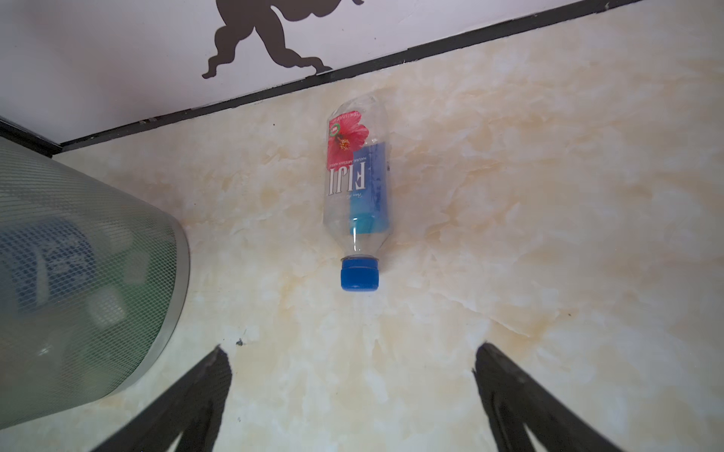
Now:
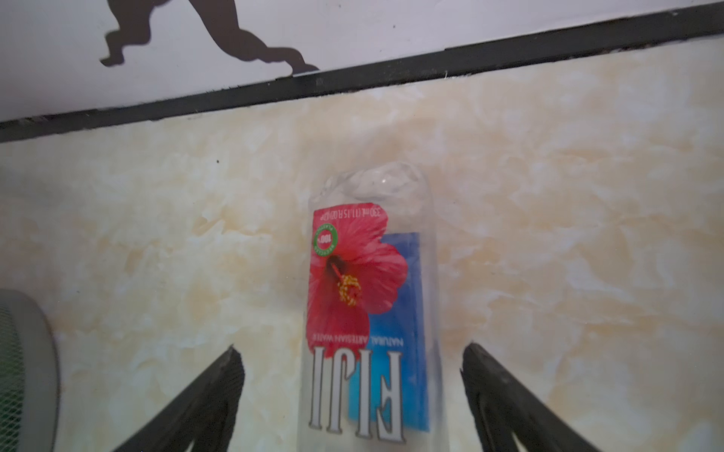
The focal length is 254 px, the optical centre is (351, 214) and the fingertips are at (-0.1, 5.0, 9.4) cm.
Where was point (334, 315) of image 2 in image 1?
[338, 155]
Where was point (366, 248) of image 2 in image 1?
[352, 127]
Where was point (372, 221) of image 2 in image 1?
[355, 117]
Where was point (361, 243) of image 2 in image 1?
[350, 126]
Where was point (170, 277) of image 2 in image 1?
[249, 187]
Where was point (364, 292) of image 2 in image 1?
[351, 144]
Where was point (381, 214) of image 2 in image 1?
[359, 114]
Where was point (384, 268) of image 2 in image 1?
[359, 133]
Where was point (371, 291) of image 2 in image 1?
[354, 143]
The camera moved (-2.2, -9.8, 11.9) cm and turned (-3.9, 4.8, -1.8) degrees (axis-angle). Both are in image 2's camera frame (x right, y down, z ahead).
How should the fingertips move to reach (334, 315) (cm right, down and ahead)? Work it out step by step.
Same point in image 1: (338, 155)
Lens distortion: small, but non-square pixels can throw off triangulation
Estimated depth ≈ 9.5 cm
Right of the camera ≈ -0.6 cm
Down from the camera ≈ 3.5 cm
From the fingertips = (right, down, depth) - fingertips = (-0.6, 3.5, 9.5) - (-0.1, 5.0, 9.4) = (-0.5, -1.5, 0.1) cm
Between the fingers? maybe
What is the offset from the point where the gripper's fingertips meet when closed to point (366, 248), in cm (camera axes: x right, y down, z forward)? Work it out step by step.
Same point in image 1: (352, 127)
Lens distortion: small, but non-square pixels can throw off triangulation
Estimated depth ≈ 9.8 cm
Right of the camera = (x - centre x) × depth / focal length = (366 - 351) × 9.8 / 254 = 0.6 cm
Down from the camera = (y - centre y) × depth / focal length = (248 - 214) × 9.8 / 254 = 1.3 cm
From the fingertips = (right, down, depth) - fingertips = (0.6, 1.3, 9.8) - (-0.1, 5.0, 9.4) = (0.7, -3.7, 0.4) cm
Between the fingers? no
